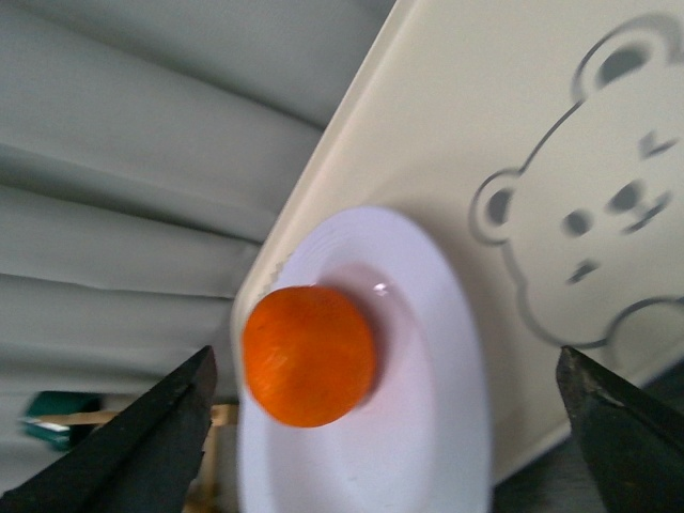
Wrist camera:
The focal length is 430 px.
To grasp the orange at (307, 339), what opening width is needed?
a) 108 mm b) 67 mm
b
Length of the straight line joining the orange at (307, 339) and the plate at (409, 451)?
a) 220 mm b) 44 mm c) 75 mm d) 129 mm
c
Find the distance between the orange at (307, 339) and the camera.
a) 390 mm b) 201 mm c) 757 mm d) 1470 mm
b
